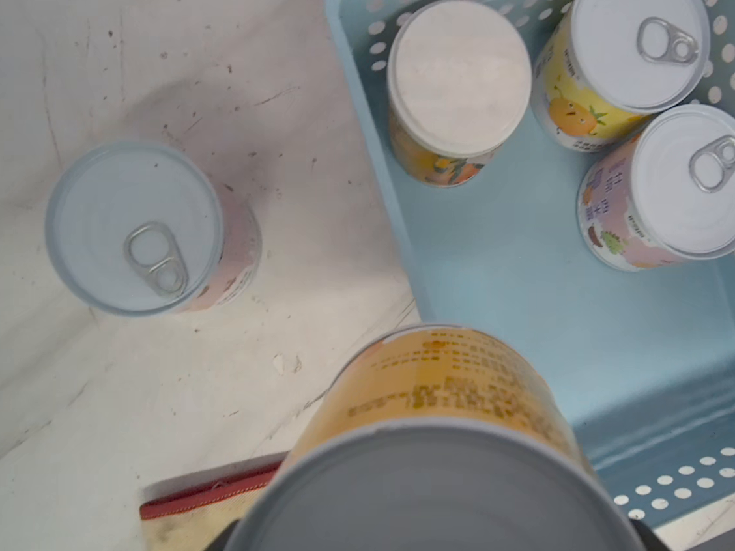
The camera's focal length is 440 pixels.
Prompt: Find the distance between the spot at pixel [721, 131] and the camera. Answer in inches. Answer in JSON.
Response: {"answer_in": 8.0}

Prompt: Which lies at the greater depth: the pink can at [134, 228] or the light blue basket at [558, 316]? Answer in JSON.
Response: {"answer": "light blue basket"}

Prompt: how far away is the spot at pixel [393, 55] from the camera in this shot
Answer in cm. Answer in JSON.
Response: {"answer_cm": 19.9}

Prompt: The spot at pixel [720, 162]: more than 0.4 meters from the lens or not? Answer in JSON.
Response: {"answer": false}

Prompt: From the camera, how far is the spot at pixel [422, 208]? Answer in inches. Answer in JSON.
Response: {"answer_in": 10.6}

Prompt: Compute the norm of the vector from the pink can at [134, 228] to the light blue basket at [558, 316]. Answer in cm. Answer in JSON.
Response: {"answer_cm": 23.1}

